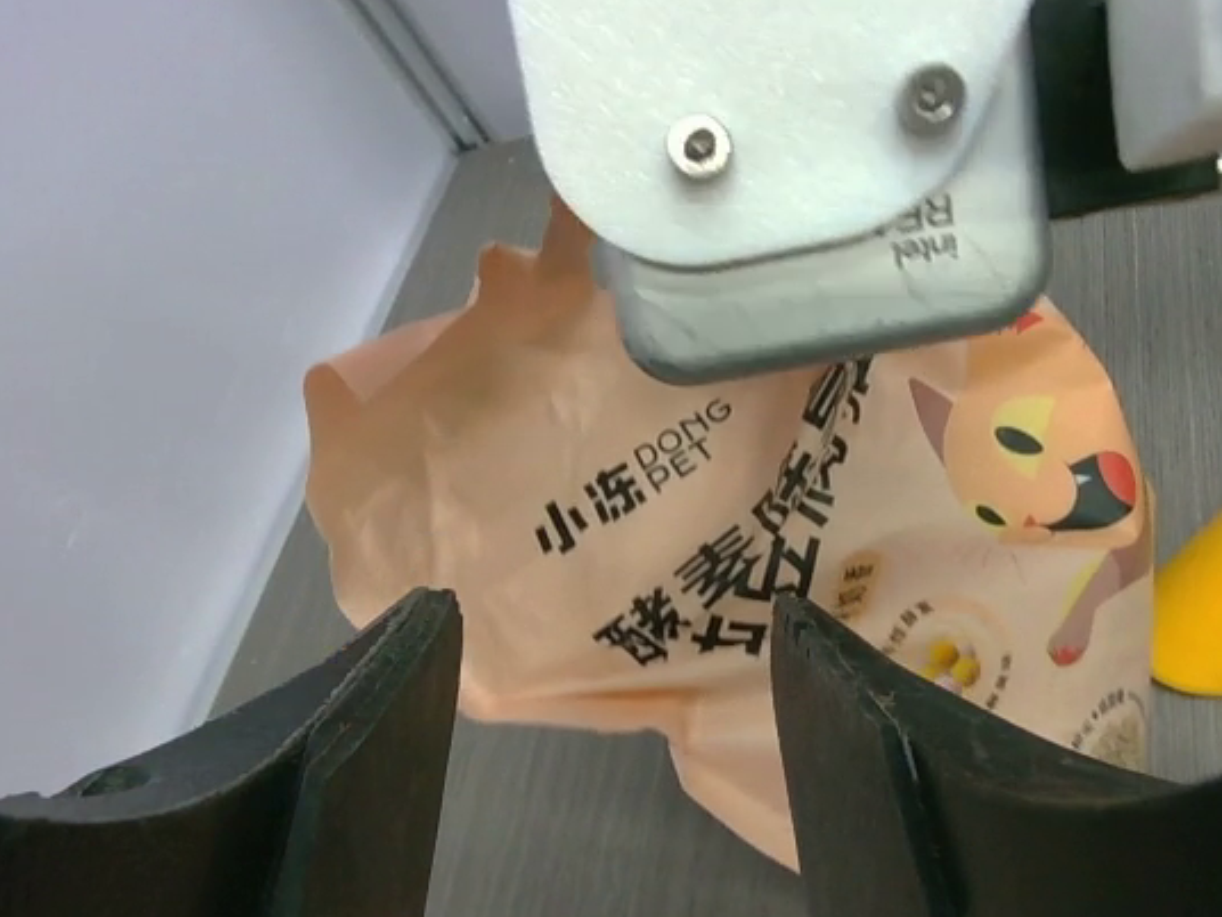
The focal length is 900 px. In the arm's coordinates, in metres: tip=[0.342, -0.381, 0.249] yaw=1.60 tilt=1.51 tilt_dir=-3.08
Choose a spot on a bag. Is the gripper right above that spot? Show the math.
Bag: at (944, 493)
Where the gripper would land: (920, 890)
Offset right in the picture ≈ 0.048 m
Offset up in the picture ≈ 0.076 m
Picture right, in the arm's axes = (cos(yaw), sin(yaw)) = (cos(1.60), sin(1.60)) = (-0.029, 1.000)
Picture up, in the arm's axes = (-sin(yaw), cos(yaw)) = (-1.000, -0.029)
Move = offset right * picture right + offset up * picture up = 0.048 * (-0.029, 1.000) + 0.076 * (-1.000, -0.029) = (-0.077, 0.046) m
Target = tip + move = (0.342, -0.381) + (-0.077, 0.046) = (0.265, -0.335) m
Length of the move = sqrt((-0.077)^2 + 0.046^2) = 0.090 m
Lined up (within 0.02 m)? 0.090 >= 0.02, so no
